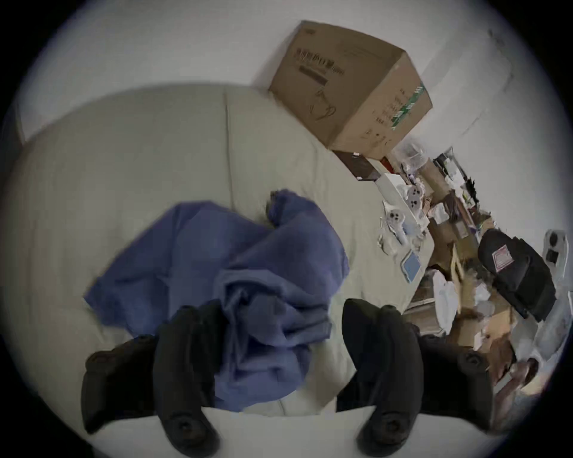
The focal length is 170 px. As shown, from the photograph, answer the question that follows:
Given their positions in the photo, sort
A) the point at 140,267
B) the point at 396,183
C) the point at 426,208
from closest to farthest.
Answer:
the point at 140,267
the point at 396,183
the point at 426,208

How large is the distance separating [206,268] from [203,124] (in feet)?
1.276

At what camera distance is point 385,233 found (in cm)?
48.0

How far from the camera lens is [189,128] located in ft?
1.101

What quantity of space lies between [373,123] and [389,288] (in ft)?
1.978

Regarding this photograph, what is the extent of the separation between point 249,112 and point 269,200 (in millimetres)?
397

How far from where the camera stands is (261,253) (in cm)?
22.5

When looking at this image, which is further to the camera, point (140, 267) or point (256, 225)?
point (256, 225)

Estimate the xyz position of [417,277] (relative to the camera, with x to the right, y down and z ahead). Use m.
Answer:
(0.462, 0.170, 0.469)

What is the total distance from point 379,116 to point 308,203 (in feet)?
1.822

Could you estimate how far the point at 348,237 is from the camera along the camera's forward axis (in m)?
0.386

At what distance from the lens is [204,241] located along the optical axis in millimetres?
222

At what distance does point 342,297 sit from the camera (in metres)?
0.298

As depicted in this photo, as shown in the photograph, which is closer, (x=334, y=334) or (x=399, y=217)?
(x=334, y=334)

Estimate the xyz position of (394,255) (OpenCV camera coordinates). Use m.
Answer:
(0.333, 0.078, 0.454)

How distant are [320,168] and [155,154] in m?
0.436

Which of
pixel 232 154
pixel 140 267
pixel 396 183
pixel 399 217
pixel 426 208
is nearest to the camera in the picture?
pixel 140 267

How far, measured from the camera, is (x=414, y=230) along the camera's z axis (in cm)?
53.5

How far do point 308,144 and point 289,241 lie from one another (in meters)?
0.439

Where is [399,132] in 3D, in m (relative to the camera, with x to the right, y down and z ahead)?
(0.579, -0.499, 0.654)

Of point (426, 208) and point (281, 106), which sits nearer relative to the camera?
point (281, 106)

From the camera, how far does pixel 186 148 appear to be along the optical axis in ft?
0.989

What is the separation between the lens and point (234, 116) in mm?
443
